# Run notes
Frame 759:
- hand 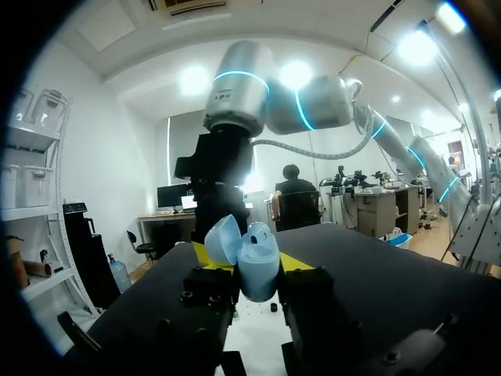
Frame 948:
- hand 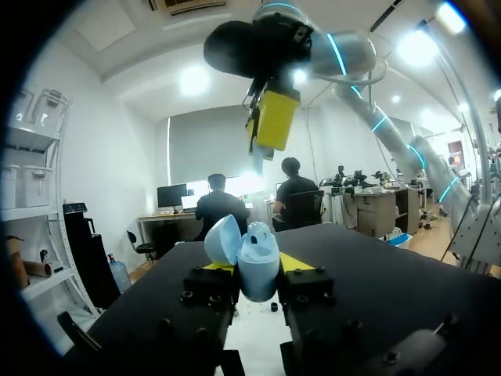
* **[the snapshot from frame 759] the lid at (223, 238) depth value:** 9 cm
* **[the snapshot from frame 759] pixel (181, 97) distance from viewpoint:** 200 cm
